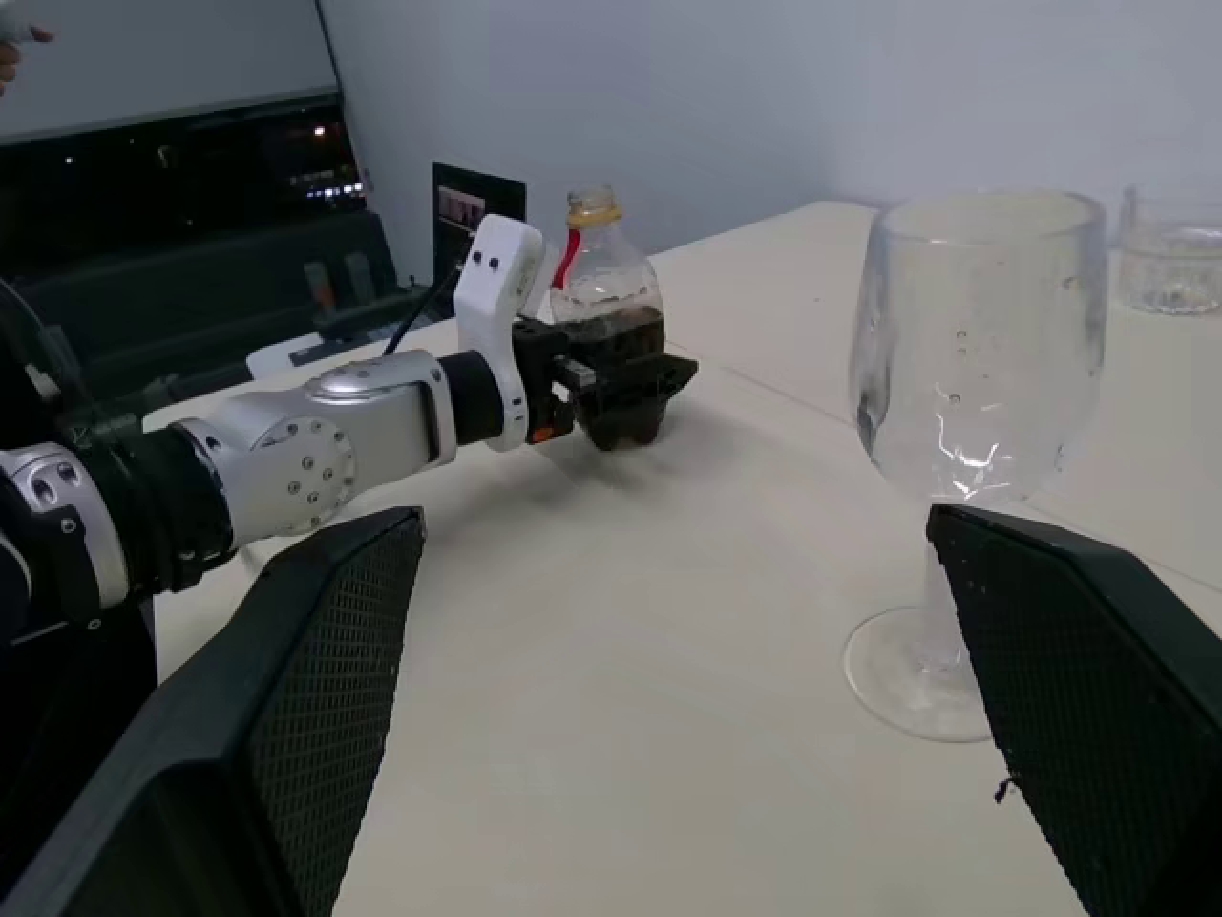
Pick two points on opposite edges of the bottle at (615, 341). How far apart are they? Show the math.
Physical size ~ 14.5 cm
Edge pixels: (581, 192), (639, 441)
Size in pixels = sqrt((639 - 581)**2 + (441 - 192)**2) = 256 px
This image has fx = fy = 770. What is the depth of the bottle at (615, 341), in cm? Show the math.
Depth = focal length * physical size / size in pixels = 770 * 14.5 / 256 = 43.6 cm
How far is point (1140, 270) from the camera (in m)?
0.54
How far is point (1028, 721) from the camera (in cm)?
8.2
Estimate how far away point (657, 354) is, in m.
0.43
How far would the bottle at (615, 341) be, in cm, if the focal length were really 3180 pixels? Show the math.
Depth = focal length * physical size / size in pixels = 3180 * 14.5 / 256 = 180.1 cm
